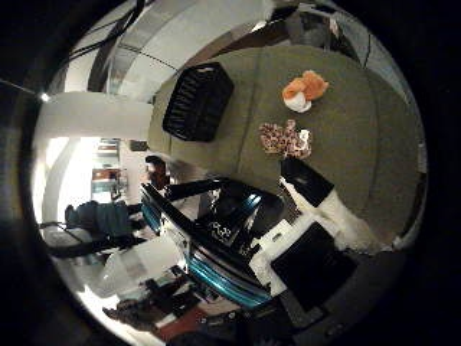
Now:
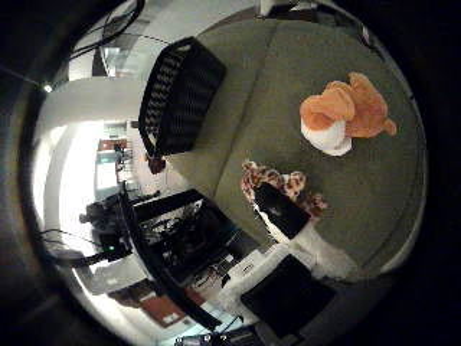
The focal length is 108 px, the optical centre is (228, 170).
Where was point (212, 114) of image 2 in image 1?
[228, 113]
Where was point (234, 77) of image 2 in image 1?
[239, 89]
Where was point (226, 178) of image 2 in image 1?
[246, 150]
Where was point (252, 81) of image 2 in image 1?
[252, 90]
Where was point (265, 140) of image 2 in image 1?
[267, 118]
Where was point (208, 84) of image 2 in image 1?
[223, 94]
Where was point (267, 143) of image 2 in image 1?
[268, 120]
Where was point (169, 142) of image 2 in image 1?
[202, 129]
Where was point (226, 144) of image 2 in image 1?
[242, 128]
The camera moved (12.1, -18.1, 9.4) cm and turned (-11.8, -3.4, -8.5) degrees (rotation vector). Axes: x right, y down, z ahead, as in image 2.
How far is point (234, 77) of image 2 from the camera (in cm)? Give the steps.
Same point in image 1: (239, 89)
Lens distortion: too large to triangulate
Depth ≈ 24.9 cm
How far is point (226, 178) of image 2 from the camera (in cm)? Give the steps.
Same point in image 1: (246, 150)
Lens distortion: small
With the camera's turn undone = (246, 150) rotated by (11.8, 3.4, 8.5) degrees = (259, 129)
Parallax in y = 129 - 178 = -49 px
Pixels from centre = 129 - 170 = -41 px
Depth = (focal length · move down - pixels from centre · move ahead) / parallax = (108 · (-18.1) - (-41) · 9.4) / (-49) = (-1954.8 - (-385.4)) / (-49) = -1569.4 / (-49) = 32.0 cm
